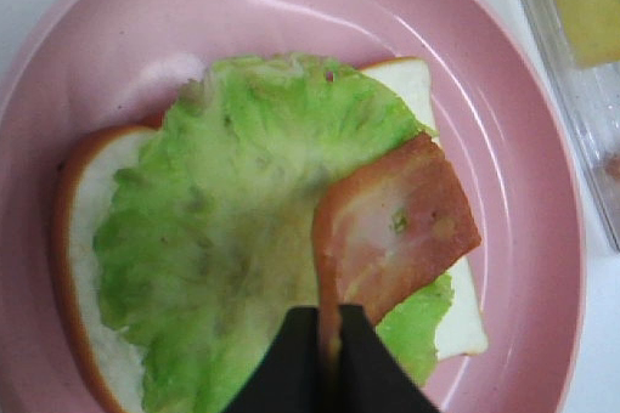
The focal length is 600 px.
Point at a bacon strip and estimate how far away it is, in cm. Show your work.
Location: (394, 224)
Edges: (343, 178), (410, 293)
Apparent size = sqrt((410 - 343)**2 + (293 - 178)**2) = 133 px
True size ~ 3.9 cm
Distance = focal length * true size / apparent size = 600 * 3.9 / 133 = 17.6 cm
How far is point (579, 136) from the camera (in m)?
0.288
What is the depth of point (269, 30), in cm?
20.0
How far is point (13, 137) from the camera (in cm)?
14.4
